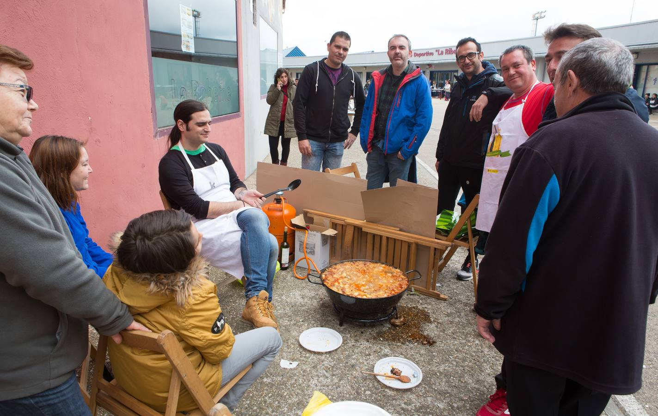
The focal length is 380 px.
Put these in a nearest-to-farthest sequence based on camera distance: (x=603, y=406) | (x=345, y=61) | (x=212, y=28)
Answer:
(x=603, y=406) → (x=212, y=28) → (x=345, y=61)

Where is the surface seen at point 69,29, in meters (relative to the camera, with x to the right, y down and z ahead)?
(-1.88, -1.29, 2.75)

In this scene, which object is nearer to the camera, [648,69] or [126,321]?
[126,321]

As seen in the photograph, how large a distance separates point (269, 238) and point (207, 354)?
58.2 inches

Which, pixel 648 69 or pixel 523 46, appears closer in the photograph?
pixel 523 46

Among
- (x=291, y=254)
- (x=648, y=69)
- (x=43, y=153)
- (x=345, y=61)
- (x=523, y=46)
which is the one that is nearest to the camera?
(x=43, y=153)

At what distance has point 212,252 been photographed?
2.95 meters

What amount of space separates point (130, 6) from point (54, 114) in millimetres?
1407

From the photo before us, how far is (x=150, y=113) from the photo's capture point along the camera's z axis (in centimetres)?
383

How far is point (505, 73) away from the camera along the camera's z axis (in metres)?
2.85

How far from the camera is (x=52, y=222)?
3.97 feet

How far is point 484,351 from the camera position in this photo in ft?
9.06

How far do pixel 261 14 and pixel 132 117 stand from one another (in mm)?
5971

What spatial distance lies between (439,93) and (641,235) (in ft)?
145

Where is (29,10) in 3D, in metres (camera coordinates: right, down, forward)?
(-1.90, -1.25, 2.42)

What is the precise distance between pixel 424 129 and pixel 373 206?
4.12 feet

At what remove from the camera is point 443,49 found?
43281mm

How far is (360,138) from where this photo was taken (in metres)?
4.66

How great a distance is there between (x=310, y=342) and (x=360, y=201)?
1.46 metres

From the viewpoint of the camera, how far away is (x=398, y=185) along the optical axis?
3598 millimetres

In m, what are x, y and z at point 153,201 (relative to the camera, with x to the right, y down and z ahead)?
(-1.85, -0.07, 4.03)

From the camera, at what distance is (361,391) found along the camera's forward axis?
7.68 ft

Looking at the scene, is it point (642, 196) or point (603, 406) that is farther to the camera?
point (603, 406)
